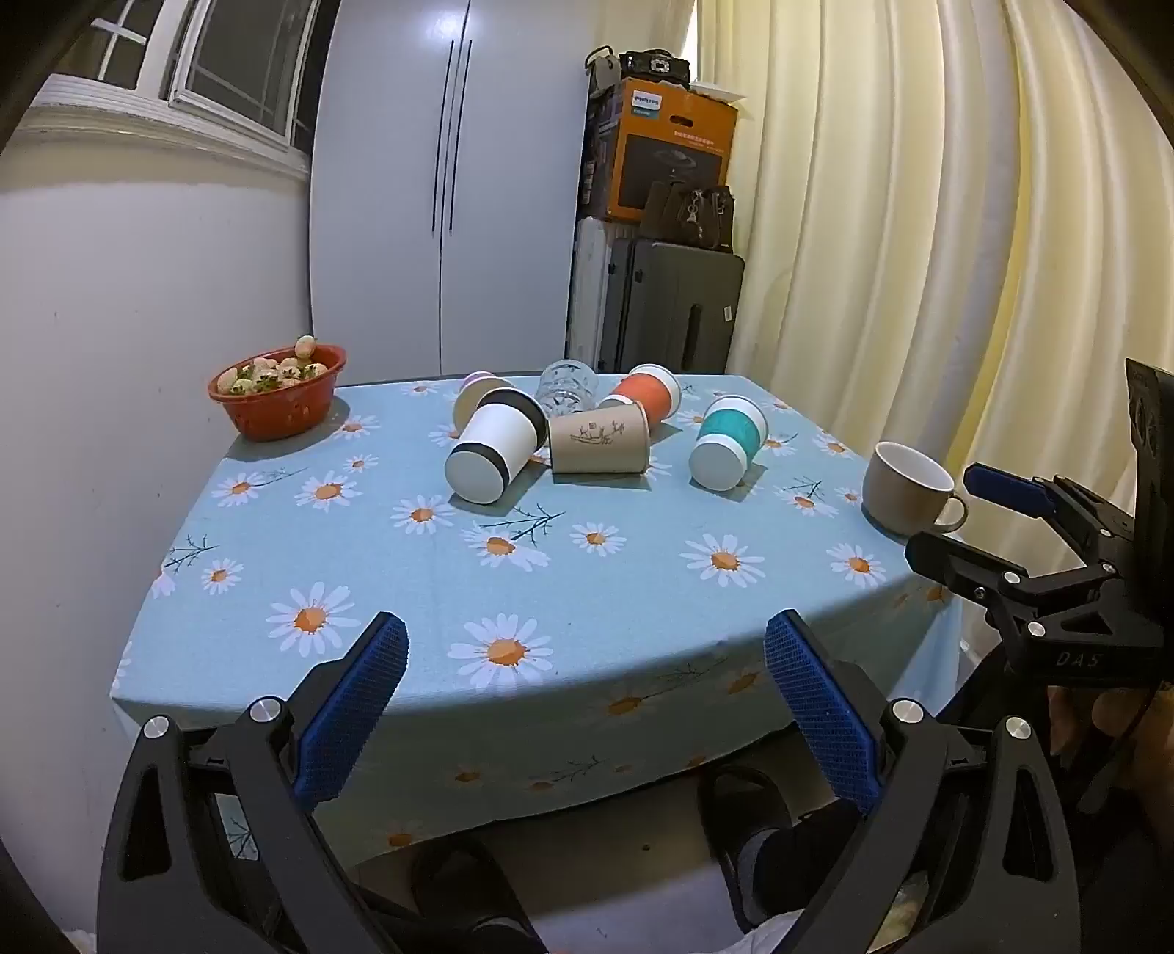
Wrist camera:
**Question:** The brown paper cup at pixel [605, 439] — how wide is it in reality? (Unit: m)
**Answer:** 0.060 m.

**Question:** Which one is more distant from the lens: the brown paper cup at pixel [605, 439] or the light blue daisy cloth?
**Answer:** The brown paper cup.

**Question:** Which is the closer of the two, the orange-sleeved cup at pixel [650, 385] or the teal-sleeved cup at pixel [731, 435]?
**Answer:** The teal-sleeved cup.

**Question:** Next: overall length of the brown paper cup at pixel [605, 439]. (Unit: m)
**Answer:** 0.089 m.

